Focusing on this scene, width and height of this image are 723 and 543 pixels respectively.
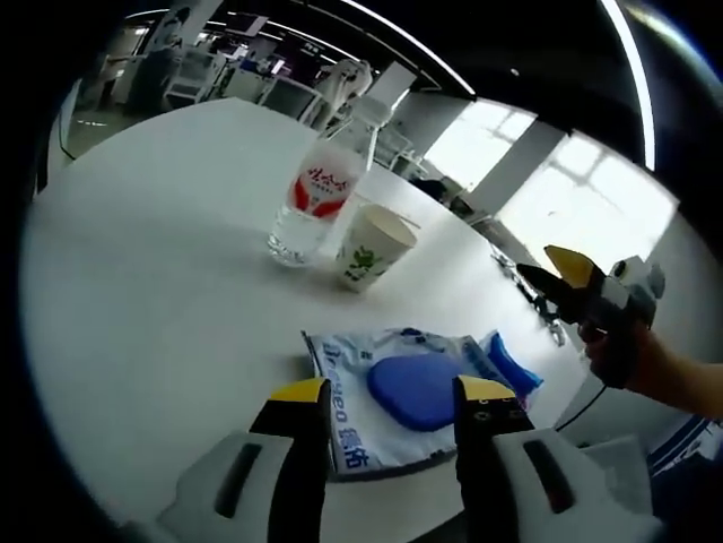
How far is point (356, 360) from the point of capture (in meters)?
0.176

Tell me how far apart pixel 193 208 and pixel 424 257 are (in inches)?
16.38

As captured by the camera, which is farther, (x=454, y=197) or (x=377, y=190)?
(x=454, y=197)

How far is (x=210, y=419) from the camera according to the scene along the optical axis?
0.092 metres

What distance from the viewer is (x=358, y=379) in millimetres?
167

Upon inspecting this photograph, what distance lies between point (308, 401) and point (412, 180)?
10.099ft

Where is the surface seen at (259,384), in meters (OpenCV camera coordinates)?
(-0.083, 0.069, 0.130)

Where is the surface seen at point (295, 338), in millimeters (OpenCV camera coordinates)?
(-71, 47, 176)

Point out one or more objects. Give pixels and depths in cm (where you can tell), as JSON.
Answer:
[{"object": "clear water bottle", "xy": [318, 199]}, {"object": "white worktop", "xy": [148, 283]}, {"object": "flat white wipes packet", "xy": [384, 390], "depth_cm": 16.7}, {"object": "crumpled blue wrapper", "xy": [508, 369], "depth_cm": 31.1}, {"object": "paper cup", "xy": [371, 249], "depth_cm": 23.3}]

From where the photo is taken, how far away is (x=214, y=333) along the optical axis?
132 millimetres

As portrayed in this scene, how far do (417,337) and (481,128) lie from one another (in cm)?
420.5

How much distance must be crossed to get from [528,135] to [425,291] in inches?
137.07

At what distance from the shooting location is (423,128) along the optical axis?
168.49 inches

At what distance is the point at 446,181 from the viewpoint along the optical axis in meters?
2.832

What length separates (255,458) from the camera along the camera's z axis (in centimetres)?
4.8

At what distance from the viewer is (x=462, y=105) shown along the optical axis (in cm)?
357.9

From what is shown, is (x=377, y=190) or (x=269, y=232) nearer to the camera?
(x=269, y=232)

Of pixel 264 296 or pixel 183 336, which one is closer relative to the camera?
pixel 183 336
